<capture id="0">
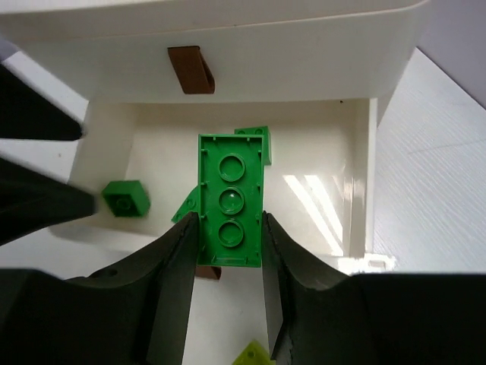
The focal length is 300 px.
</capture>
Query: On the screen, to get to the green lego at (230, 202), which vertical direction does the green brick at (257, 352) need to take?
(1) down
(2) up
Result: (2)
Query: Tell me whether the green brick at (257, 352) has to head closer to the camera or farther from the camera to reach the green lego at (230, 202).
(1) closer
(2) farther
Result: (1)
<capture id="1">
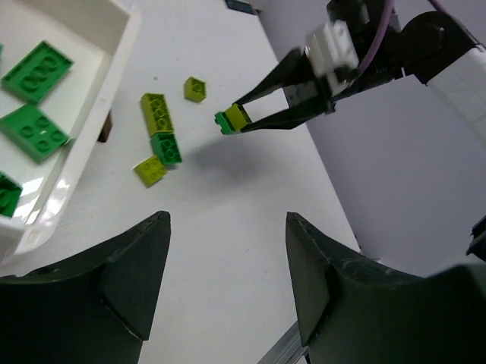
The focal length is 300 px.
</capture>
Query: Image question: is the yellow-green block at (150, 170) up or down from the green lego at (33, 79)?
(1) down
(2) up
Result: (1)
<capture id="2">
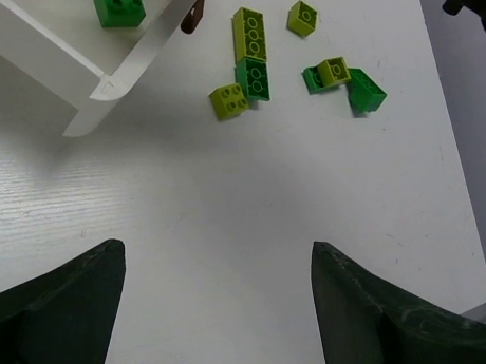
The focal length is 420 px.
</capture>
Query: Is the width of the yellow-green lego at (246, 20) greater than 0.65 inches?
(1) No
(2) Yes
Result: (2)
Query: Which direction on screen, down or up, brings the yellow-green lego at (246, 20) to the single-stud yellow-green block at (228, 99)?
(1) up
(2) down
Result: (2)
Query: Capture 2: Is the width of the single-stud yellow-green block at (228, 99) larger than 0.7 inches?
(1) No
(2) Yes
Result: (2)
